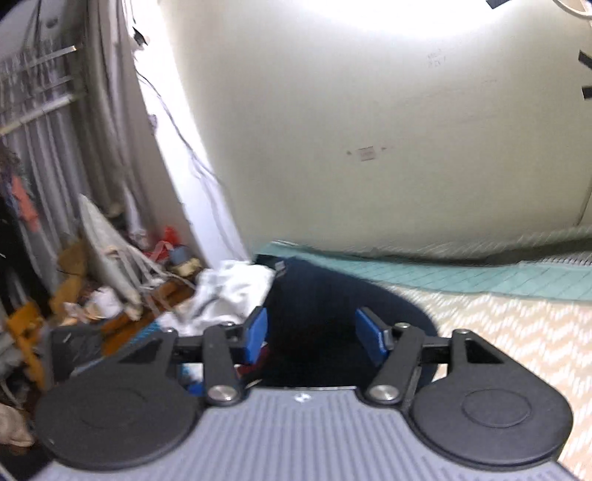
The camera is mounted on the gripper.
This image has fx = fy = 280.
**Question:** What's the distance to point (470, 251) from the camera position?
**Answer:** roughly 40.2 cm

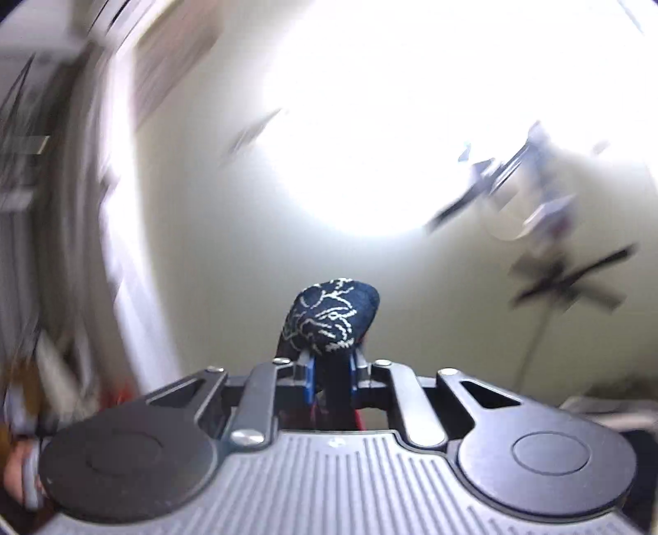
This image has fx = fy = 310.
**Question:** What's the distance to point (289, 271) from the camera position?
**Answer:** roughly 64.2 cm

